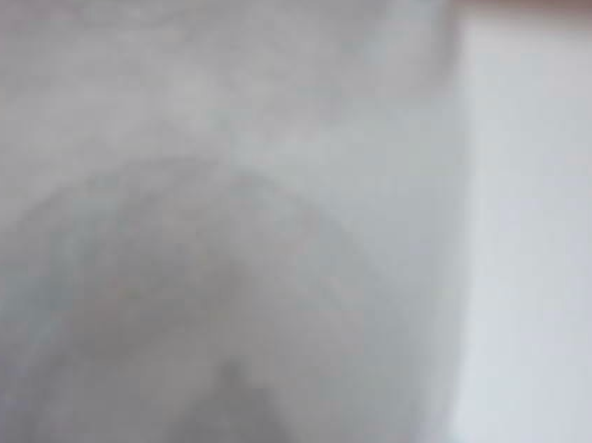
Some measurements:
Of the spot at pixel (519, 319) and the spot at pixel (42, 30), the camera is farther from the spot at pixel (42, 30).
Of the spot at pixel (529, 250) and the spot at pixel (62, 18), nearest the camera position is the spot at pixel (529, 250).
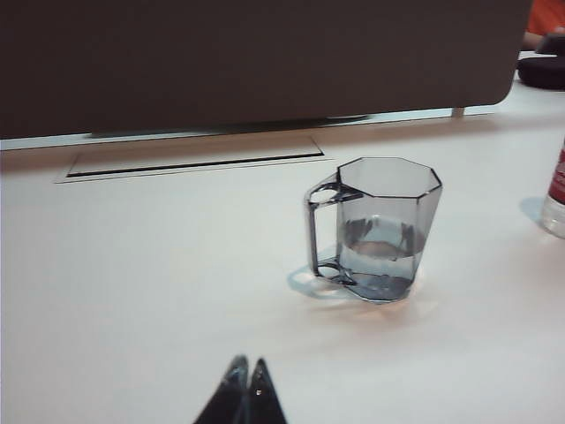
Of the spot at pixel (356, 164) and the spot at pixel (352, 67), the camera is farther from the spot at pixel (352, 67).
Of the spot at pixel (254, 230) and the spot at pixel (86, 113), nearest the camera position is the spot at pixel (254, 230).
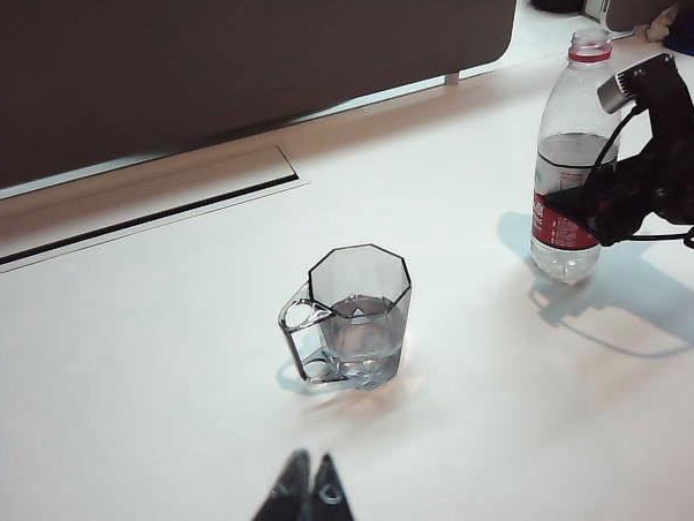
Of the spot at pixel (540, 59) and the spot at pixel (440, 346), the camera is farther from the spot at pixel (540, 59).
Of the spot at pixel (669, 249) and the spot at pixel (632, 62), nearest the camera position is the spot at pixel (669, 249).
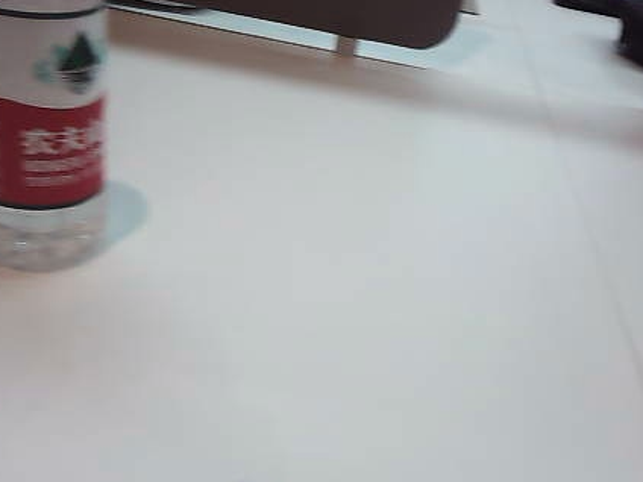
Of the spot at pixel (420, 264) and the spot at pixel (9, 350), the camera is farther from the spot at pixel (420, 264).
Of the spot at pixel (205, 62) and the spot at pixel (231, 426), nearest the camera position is the spot at pixel (231, 426).
